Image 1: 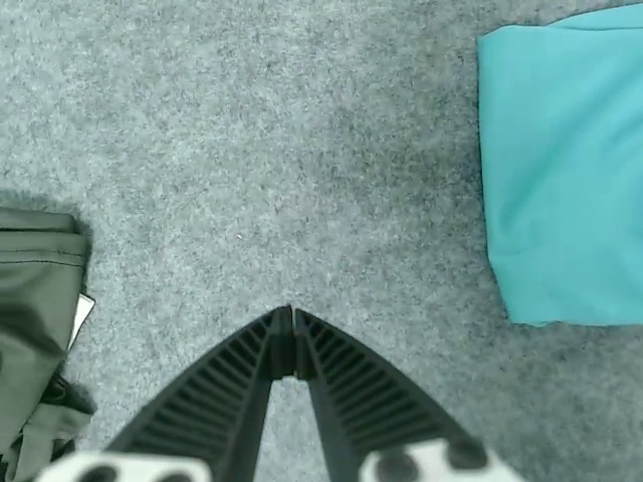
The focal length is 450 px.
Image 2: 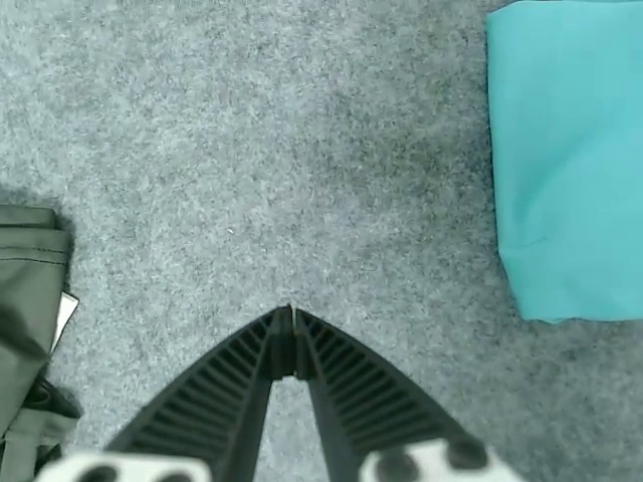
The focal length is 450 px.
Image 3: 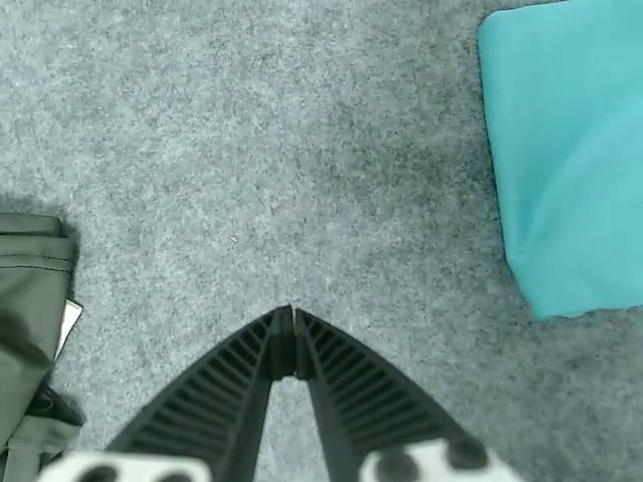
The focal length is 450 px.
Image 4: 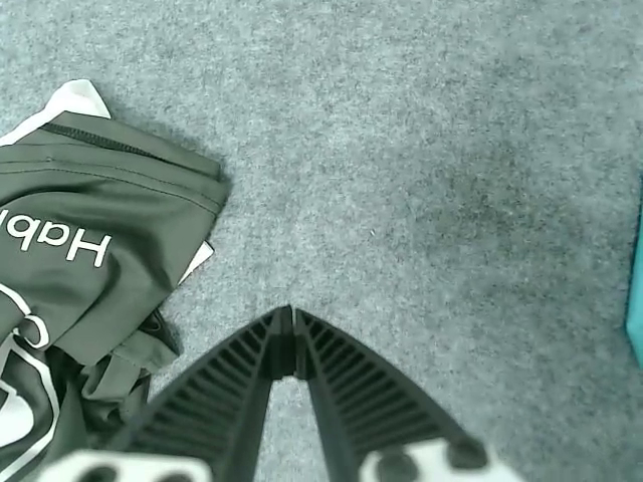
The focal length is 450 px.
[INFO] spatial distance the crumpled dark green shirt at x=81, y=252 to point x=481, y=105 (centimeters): 23.5
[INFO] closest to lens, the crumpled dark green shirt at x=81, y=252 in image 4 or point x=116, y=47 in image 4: crumpled dark green shirt at x=81, y=252 in image 4
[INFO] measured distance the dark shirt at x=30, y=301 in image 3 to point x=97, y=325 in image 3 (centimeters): 3.6
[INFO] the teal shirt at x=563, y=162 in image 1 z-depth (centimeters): 22.7
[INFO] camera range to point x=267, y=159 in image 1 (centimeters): 25.9
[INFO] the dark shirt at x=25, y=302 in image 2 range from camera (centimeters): 24.3
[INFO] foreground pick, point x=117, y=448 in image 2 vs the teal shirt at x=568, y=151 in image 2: point x=117, y=448 in image 2
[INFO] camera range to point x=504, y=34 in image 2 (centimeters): 21.5
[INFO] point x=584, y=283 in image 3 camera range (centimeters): 20.5
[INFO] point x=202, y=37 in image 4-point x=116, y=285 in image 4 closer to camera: point x=116, y=285 in image 4
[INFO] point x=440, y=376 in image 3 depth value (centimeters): 23.4
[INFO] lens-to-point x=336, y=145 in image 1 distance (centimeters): 25.5
